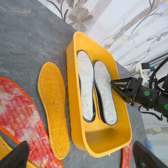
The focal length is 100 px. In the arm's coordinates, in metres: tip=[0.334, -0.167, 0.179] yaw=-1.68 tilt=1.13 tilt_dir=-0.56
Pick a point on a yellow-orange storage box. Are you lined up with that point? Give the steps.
Yellow-orange storage box: pixel (100, 141)
Going straight down, the gripper lands at: (27, 146)
Gap right in the image ≈ 0.221 m
Gap up in the image ≈ 0.014 m
Image right, in the arm's axes = (cos(yaw), sin(yaw)) = (cos(-1.68), sin(-1.68)) = (-0.109, -0.994)
Image up, in the arm's axes = (-sin(yaw), cos(yaw)) = (0.994, -0.109)
Move = gap right × image right + gap up × image up = 0.221 × (-0.109, -0.994) + 0.014 × (0.994, -0.109) = (-0.010, -0.221) m
Target = tip + move = (0.334, -0.167) + (-0.010, -0.221) = (0.324, -0.388) m
Distance to move = √((-0.010)² + (-0.221)²) = 0.221 m
Lined up (within 0.02 m)? 0.221 ≥ 0.02, so no
